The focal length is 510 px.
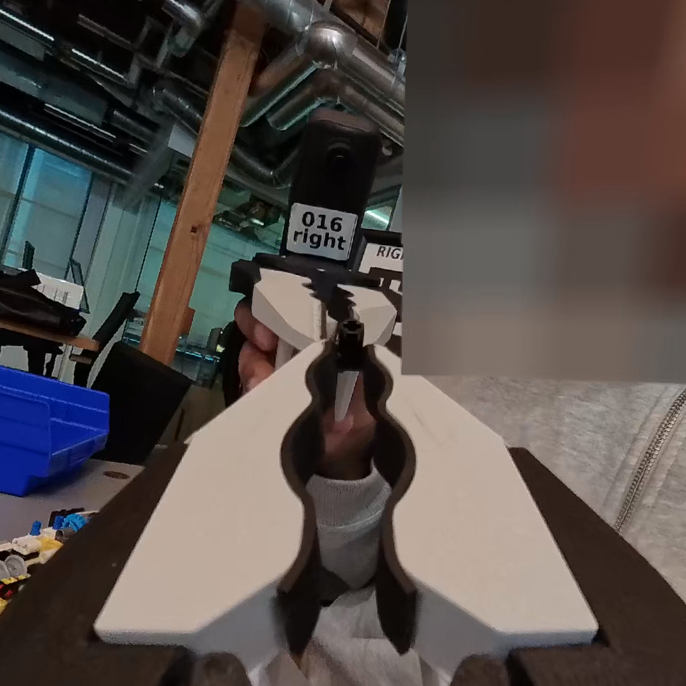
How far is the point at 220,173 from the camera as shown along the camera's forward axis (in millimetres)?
3131

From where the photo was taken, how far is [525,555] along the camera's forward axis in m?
0.070

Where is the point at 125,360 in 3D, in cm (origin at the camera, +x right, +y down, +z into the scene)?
(-115.3, 11.6, 276.5)

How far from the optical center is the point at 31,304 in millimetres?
1654

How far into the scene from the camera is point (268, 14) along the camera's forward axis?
2.828 m

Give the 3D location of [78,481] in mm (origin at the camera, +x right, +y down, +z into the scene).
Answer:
(-324, 175, 623)

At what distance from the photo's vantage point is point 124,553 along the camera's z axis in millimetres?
72

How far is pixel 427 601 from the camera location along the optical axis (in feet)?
0.214

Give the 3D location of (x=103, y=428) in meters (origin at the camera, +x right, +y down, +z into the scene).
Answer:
(-0.336, 0.125, 0.719)

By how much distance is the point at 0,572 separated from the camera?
28.6 cm

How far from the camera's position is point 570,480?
302 mm

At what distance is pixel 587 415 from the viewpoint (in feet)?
1.028
